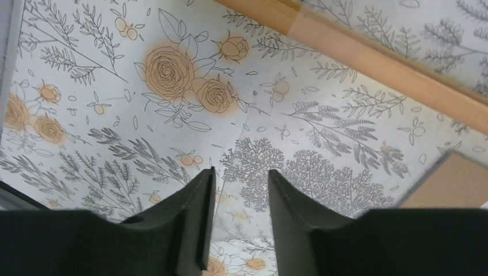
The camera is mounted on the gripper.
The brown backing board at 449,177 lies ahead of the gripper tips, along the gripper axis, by 1.8cm.
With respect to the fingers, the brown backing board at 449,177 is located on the right.
